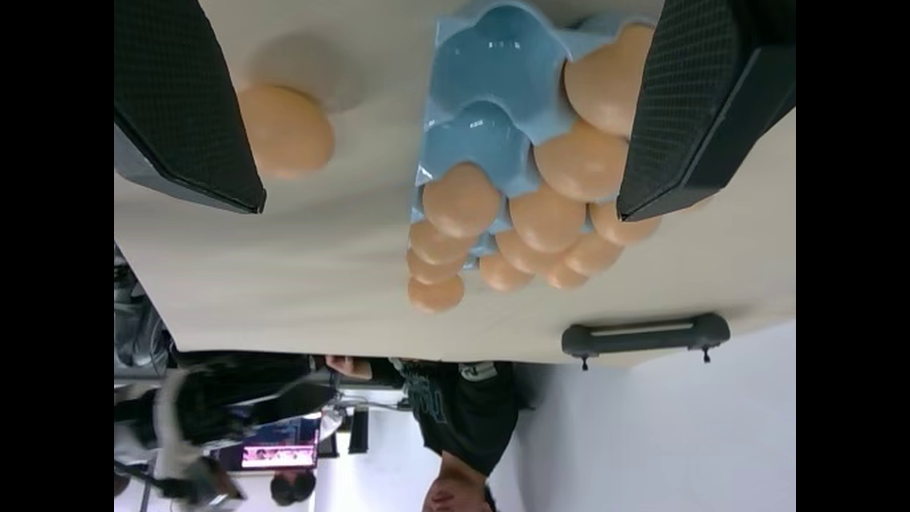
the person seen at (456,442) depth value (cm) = 124.0
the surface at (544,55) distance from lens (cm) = 18.3
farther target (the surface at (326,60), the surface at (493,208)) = surface at (493,208)
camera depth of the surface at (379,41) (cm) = 20.7
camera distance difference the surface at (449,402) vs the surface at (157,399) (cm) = 86.3
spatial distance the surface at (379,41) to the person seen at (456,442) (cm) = 115.7
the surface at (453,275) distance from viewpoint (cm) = 35.4
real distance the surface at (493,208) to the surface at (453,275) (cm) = 9.9
